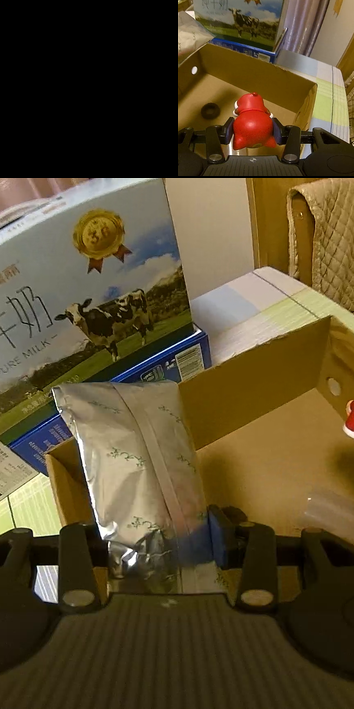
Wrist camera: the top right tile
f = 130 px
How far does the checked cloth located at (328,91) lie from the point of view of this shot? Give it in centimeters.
about 42.4 cm
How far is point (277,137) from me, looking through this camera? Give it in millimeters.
about 105 mm
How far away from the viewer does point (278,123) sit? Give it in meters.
about 0.115 m
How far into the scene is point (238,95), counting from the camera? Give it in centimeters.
about 35.6 cm
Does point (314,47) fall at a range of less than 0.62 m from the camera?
no
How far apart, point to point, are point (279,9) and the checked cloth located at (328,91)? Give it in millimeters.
about 320 mm
